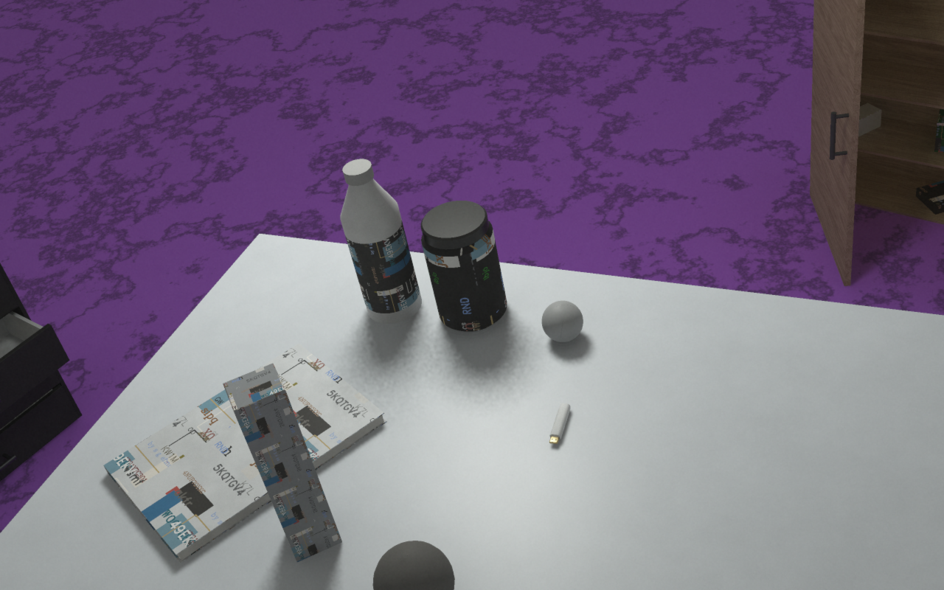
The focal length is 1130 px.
Q1. Please identify which of the bottle at <378, 247> and the box at <283, 460> is nearest the camera. Reply in plain English.
A1. The box is the nearer one.

Q2. Please report the distance between the lens and the jar at <463, 265>. Reply in plain English.
A2. That's 114.2 cm.

Q3. Which lies at the greater depth: the plug at <560, 423> or point <153, 345>? Reply in plain English.
A3. point <153, 345>

Q4. What's the range from the camera to point <152, 346>? Reply in plain English.
A4. Its depth is about 281.7 cm.

Q5. Who is nearer to the camera, point <920, 347> or point <773, 273>? Reply in plain English.
A5. Point <920, 347> is in front.

Q6. Who's closer to the camera, point <467, 266> or point <235, 385>? Reply in plain English.
A6. That would be point <235, 385>.

